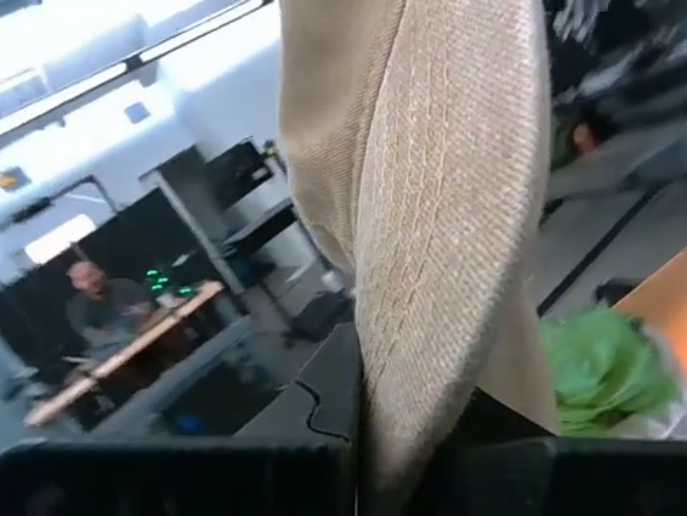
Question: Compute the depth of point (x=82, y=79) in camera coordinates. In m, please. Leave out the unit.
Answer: 3.534

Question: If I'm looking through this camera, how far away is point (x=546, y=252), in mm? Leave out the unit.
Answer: 2761

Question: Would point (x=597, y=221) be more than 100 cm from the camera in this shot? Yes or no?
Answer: yes

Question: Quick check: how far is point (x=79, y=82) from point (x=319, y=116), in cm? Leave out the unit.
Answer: 421.4

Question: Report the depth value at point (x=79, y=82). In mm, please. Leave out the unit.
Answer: 3534

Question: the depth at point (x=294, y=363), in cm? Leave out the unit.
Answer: 341.8

